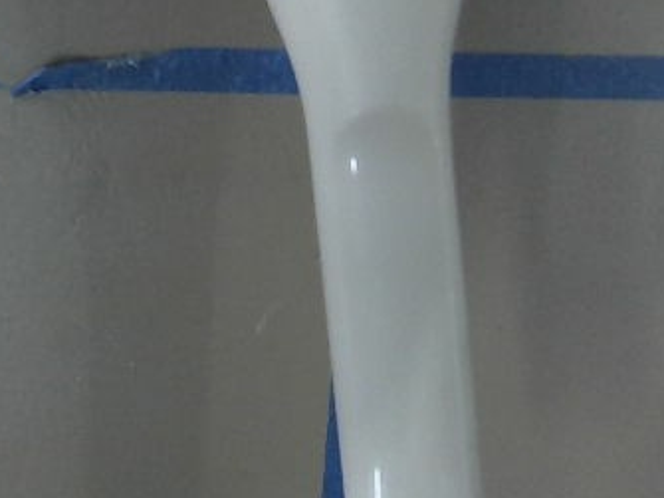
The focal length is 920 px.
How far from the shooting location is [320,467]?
0.25 metres

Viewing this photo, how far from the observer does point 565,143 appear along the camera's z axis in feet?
0.70

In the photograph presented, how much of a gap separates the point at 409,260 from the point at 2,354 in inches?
4.95

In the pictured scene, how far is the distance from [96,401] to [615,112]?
14.5 cm

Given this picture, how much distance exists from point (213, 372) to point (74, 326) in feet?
0.12

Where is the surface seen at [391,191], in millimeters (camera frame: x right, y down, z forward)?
(9, -9, 146)

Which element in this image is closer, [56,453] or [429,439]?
[429,439]

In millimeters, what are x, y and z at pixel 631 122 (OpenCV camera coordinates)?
(67, -28, 212)

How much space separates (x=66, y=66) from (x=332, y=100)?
0.255ft

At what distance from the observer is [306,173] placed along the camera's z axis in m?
0.21

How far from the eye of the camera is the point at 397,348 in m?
0.15

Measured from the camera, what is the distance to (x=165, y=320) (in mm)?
225

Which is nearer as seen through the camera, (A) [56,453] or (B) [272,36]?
(B) [272,36]

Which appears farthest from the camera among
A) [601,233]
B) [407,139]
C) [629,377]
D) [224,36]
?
[629,377]

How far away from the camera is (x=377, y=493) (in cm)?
15.2

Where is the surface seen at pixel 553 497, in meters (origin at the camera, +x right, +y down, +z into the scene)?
(0.062, 0.069, 0.261)

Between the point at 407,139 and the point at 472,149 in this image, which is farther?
the point at 472,149

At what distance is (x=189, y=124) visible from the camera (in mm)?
203

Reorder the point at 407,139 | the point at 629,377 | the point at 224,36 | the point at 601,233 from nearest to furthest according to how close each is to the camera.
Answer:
the point at 407,139, the point at 224,36, the point at 601,233, the point at 629,377

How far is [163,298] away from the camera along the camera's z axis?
223mm

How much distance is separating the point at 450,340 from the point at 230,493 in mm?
124

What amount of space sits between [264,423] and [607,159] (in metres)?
0.11

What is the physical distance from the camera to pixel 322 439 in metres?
0.25
